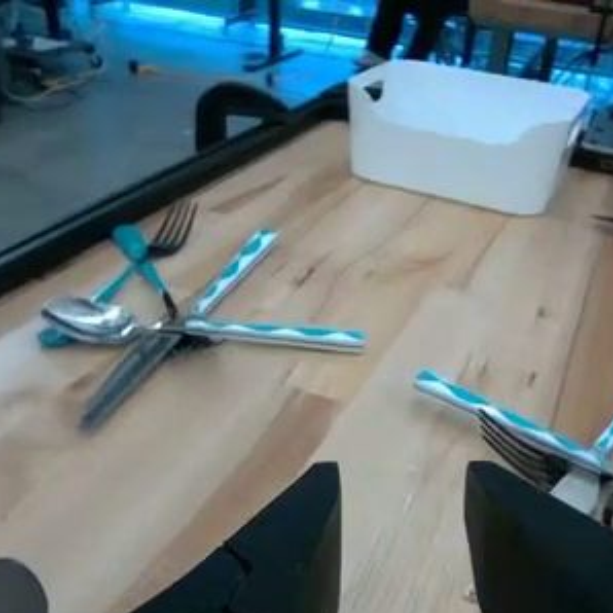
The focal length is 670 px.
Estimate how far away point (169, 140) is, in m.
3.30
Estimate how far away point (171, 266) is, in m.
0.45
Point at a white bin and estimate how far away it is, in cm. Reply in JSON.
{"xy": [463, 136], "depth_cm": 54.7}
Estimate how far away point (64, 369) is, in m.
0.35
